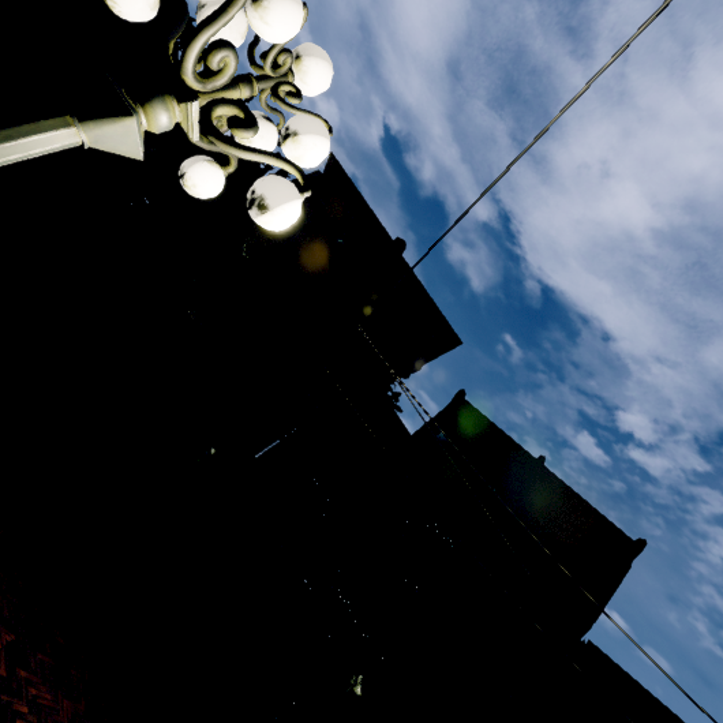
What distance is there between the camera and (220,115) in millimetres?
2089

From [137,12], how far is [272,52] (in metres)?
0.67

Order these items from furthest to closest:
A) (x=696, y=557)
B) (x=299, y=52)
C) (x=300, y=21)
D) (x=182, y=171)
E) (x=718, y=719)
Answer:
(x=696, y=557), (x=718, y=719), (x=182, y=171), (x=299, y=52), (x=300, y=21)

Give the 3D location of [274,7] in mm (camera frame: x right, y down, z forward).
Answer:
(-352, -1459, 1733)

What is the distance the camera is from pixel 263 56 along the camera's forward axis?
2199mm

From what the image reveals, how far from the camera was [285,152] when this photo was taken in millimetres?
2131

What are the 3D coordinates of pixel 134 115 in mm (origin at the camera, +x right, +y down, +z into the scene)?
(-916, -1006, 1779)

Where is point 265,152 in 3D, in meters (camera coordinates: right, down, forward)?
(-0.45, -1.00, 2.05)

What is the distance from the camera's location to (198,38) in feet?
5.73

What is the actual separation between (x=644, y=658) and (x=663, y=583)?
39.7ft

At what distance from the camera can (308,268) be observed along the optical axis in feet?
67.8

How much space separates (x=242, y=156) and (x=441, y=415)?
2149cm

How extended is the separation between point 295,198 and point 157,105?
692 mm

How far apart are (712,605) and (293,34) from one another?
327 ft

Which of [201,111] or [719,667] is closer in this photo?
[201,111]

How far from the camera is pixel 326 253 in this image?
838 inches

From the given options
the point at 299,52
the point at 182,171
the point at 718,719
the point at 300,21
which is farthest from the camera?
the point at 718,719

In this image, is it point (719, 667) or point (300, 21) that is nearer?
point (300, 21)

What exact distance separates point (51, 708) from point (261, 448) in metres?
13.4

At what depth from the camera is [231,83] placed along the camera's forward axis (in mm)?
2068

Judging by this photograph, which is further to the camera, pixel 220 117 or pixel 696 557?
pixel 696 557

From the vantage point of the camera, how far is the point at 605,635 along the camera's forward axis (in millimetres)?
73535

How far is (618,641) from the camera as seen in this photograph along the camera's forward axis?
2862 inches
